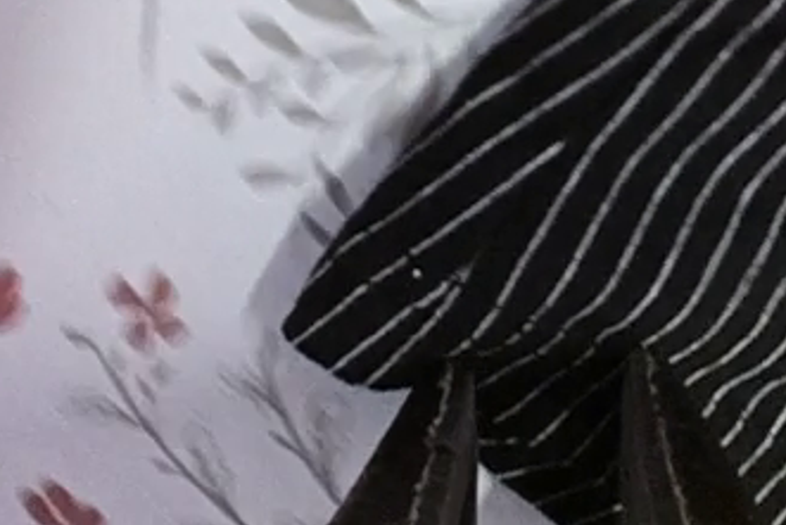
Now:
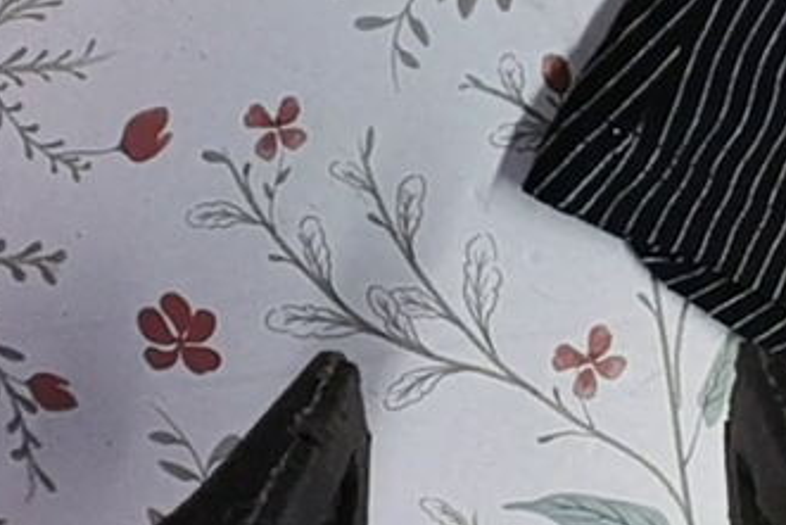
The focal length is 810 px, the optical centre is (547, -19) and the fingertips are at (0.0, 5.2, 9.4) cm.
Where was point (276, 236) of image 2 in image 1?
[161, 443]
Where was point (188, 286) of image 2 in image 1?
[70, 478]
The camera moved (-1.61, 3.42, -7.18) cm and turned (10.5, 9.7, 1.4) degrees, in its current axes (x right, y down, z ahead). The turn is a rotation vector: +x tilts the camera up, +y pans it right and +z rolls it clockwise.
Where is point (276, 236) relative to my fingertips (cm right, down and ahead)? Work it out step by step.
Same point in image 1: (161, 443)
Lens distortion: too large to triangulate
Depth ≈ 14.1 cm
Right of the camera ≈ -5.1 cm
Down from the camera ≈ 4.8 cm
Offset = (right, down, depth) - fingertips = (-5.1, 4.8, 14.1) - (0.0, 5.2, 9.4) = (-5.1, -0.4, 4.7) cm
If I closed now, would that point be between the fingertips? no
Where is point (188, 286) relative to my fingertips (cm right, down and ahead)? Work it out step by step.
Same point in image 1: (70, 478)
Lens distortion: too large to triangulate
Depth ≈ 13.5 cm
Right of the camera ≈ -6.7 cm
Down from the camera ≈ 5.7 cm
Offset = (right, down, depth) - fingertips = (-6.7, 5.7, 13.5) - (0.0, 5.2, 9.4) = (-6.7, 0.5, 4.1) cm
If I closed now, would that point be between the fingertips? no
